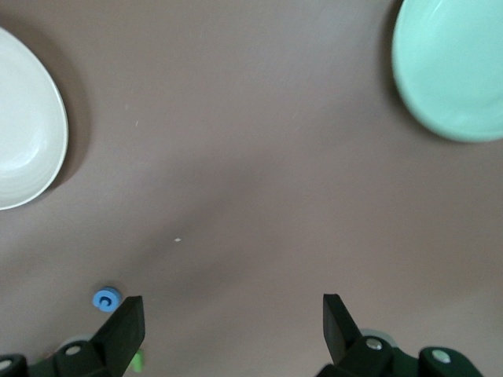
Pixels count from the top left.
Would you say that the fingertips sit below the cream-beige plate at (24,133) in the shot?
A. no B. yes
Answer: B.
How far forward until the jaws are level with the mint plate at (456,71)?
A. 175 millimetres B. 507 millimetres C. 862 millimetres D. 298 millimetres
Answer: A.
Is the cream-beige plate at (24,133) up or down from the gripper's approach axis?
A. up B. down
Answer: A.
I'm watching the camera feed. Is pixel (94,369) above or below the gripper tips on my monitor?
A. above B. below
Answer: B.
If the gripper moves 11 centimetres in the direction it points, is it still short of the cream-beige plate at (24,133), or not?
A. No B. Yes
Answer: B.
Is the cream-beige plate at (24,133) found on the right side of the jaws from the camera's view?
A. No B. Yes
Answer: A.
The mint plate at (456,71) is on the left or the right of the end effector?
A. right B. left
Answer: A.
